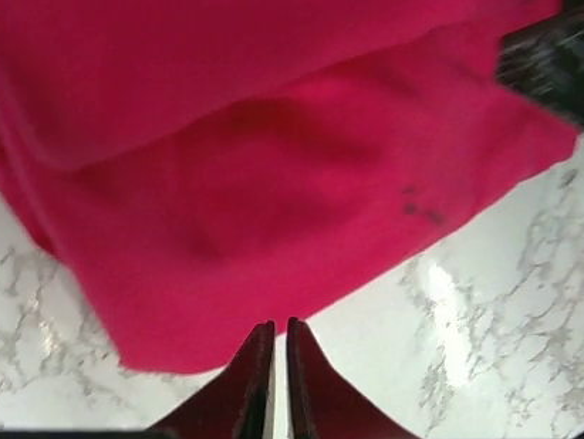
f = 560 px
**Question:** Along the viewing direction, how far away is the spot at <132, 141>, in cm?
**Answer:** 13.4 centimetres from the camera.

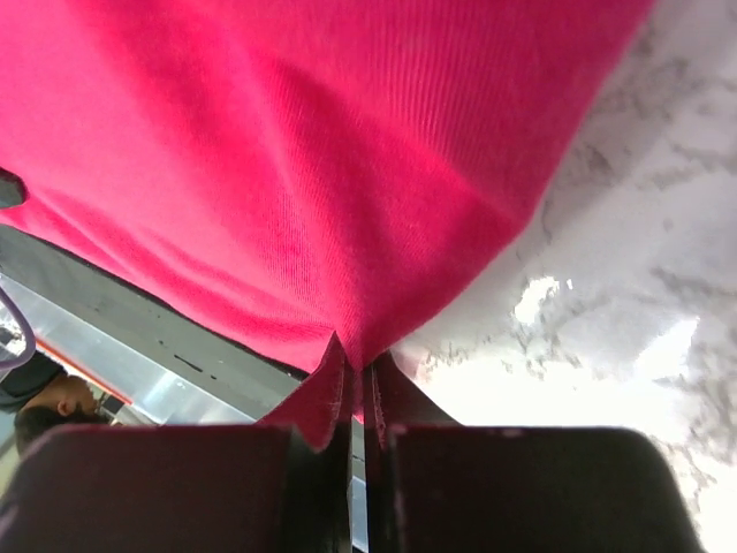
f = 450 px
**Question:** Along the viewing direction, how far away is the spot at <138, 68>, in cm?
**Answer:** 9.2 centimetres from the camera.

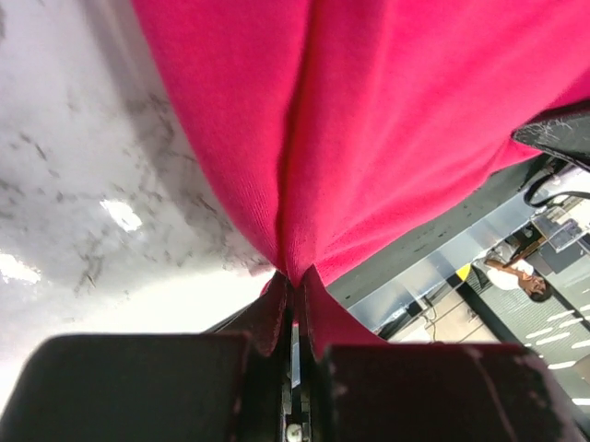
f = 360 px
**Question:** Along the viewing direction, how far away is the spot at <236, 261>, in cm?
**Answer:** 14.4 centimetres from the camera.

